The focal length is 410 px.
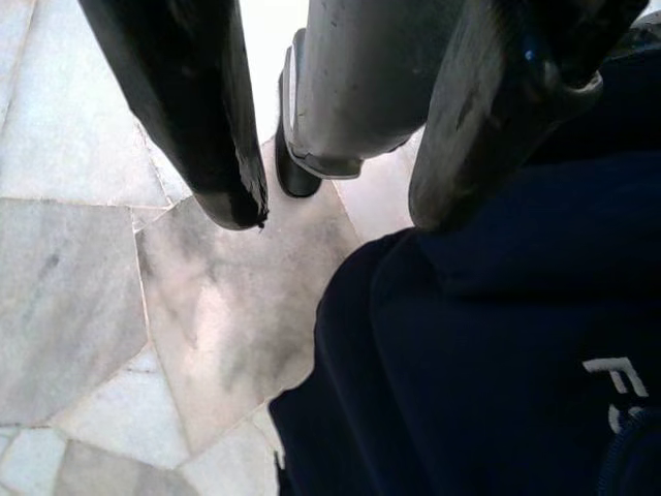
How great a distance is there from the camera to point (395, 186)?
638 millimetres

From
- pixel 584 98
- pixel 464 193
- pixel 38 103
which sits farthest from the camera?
pixel 38 103

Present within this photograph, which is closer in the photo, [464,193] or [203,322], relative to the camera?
[464,193]

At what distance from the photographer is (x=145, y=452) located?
1.992 ft

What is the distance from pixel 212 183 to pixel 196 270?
1.829 ft

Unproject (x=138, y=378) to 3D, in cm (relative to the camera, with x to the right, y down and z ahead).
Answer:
(-28.2, 18.5, 59.9)

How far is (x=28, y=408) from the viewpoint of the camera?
23.00 inches

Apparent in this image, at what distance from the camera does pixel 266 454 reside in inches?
24.73

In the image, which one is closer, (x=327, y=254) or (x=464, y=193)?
(x=464, y=193)

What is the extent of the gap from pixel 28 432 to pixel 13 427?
0.02 metres

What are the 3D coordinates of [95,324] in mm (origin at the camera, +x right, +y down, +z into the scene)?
(-339, 103, 586)

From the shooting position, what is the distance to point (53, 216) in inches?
22.37

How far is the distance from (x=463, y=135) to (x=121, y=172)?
0.61 metres

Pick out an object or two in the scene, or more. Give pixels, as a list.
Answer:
- navy garment (496, 373)

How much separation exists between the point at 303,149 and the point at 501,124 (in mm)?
229

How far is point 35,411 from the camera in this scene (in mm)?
586

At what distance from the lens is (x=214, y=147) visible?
0.06m

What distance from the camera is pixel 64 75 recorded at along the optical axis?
562 mm
